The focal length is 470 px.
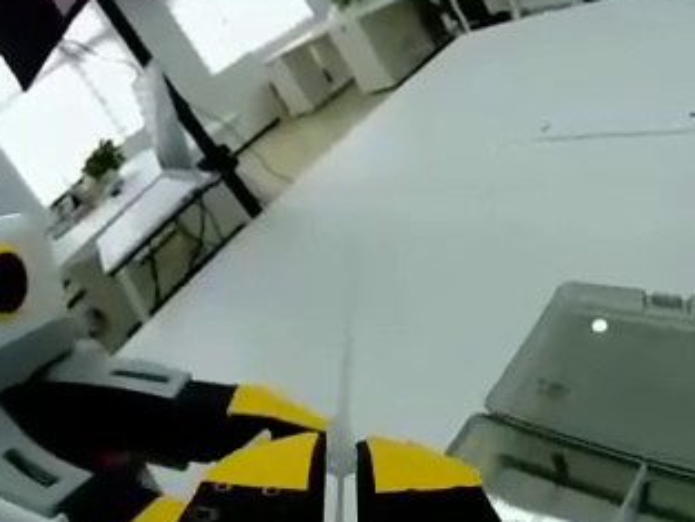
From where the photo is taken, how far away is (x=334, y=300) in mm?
512

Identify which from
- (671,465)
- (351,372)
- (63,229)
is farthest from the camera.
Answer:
(63,229)

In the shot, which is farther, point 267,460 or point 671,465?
point 671,465

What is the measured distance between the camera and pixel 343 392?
1.270ft

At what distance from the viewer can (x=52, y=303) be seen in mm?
163

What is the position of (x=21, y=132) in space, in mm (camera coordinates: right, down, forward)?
(-3289, -1239, 3770)

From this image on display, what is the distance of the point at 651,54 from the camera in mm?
545

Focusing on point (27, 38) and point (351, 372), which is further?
point (27, 38)

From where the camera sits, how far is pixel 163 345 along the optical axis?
2.111 feet

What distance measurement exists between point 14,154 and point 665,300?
5098 millimetres

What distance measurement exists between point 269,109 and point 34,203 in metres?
2.837

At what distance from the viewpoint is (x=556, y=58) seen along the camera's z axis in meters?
0.711

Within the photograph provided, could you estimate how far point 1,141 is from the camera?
3.667m

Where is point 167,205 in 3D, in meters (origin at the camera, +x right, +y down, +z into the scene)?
(-0.339, -0.102, 0.837)

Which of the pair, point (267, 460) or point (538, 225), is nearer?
point (267, 460)

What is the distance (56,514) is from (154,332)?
0.649m

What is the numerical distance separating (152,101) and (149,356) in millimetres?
519

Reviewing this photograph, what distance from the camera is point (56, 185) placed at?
158.25 inches

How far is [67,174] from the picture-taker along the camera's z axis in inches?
160.17

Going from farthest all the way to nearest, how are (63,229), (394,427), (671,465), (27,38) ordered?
(63,229) > (27,38) > (394,427) > (671,465)

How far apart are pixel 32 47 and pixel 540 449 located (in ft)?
3.773

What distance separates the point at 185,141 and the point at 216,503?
82.1 centimetres

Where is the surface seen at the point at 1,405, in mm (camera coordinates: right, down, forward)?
(-125, 55, 132)
